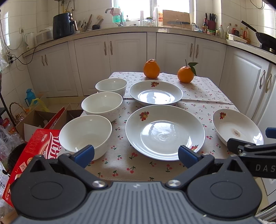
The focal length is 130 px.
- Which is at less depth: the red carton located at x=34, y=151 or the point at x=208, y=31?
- The red carton located at x=34, y=151
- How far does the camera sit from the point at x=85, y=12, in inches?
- 47.4 inches
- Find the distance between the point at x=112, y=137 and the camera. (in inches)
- 12.0 inches
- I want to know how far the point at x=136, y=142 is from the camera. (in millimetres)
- 272 millimetres
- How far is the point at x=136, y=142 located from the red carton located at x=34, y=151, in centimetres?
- 47.6 centimetres
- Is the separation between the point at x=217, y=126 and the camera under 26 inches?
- Yes
